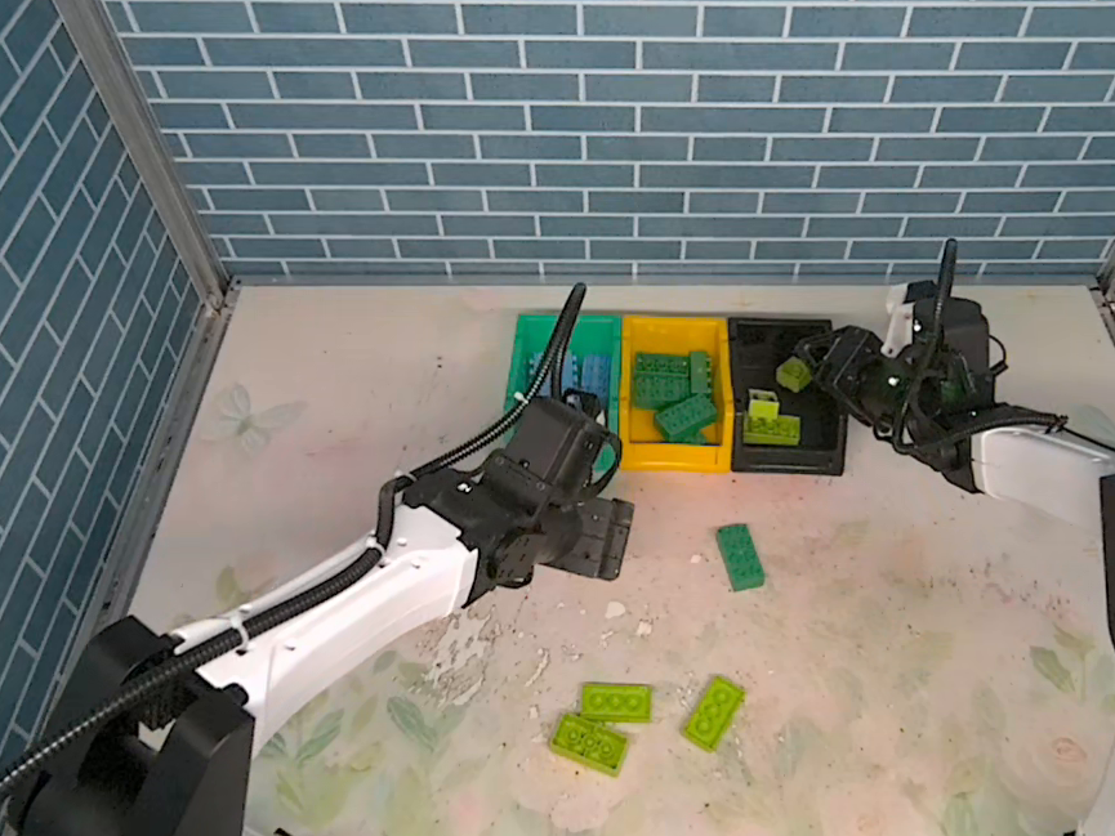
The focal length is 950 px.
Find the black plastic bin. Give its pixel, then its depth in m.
(765, 347), 1.156 m
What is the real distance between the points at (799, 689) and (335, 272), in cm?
79.3
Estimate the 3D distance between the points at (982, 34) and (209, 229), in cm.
94.9
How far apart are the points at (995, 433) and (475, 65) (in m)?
0.661
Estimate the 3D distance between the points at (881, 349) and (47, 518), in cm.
82.2
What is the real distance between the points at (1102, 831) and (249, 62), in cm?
104.9
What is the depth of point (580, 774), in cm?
84.7
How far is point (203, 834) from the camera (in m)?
0.436
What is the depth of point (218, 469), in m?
1.062
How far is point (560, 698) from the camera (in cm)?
88.5
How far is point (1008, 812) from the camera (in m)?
0.829
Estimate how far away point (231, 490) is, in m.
1.052
